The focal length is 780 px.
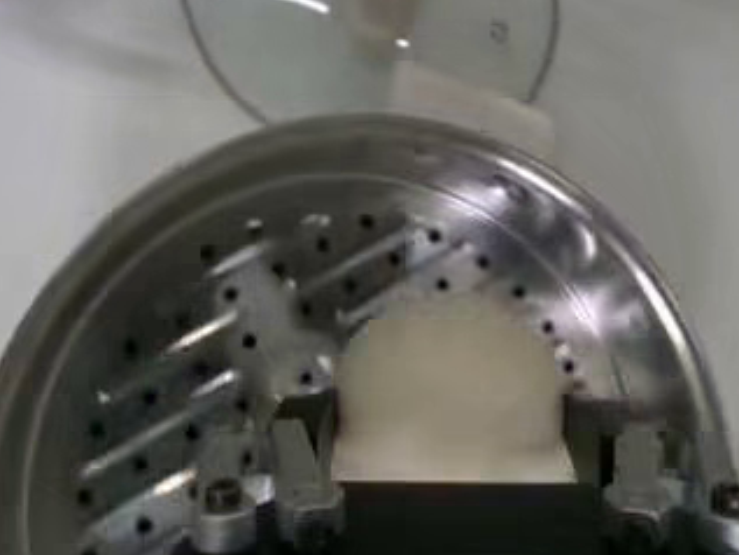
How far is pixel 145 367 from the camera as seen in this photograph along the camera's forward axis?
0.343 meters

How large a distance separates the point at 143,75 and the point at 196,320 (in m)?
0.240

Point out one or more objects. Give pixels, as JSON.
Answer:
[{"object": "bun", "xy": [448, 397]}]

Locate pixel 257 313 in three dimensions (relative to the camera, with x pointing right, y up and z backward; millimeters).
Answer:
(-50, -16, -357)

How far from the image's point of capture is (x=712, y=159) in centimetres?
59.6

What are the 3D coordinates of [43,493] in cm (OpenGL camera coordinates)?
(-12.8, -8.4, -31.5)

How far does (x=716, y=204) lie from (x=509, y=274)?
0.972 feet

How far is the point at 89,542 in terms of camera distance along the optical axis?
0.329 meters

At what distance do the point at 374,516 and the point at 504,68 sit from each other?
47.0 centimetres

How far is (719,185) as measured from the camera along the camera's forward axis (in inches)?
23.36

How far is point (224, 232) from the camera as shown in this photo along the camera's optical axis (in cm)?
35.9

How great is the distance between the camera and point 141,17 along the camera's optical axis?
52.5 cm

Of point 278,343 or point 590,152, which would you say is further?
point 590,152

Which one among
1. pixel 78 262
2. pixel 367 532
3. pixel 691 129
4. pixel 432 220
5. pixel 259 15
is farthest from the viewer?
pixel 691 129

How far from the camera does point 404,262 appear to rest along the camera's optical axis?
0.376 metres

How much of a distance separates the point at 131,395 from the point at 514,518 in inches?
8.86

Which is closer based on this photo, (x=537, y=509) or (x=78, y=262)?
(x=537, y=509)

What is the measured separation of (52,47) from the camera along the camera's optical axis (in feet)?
1.677
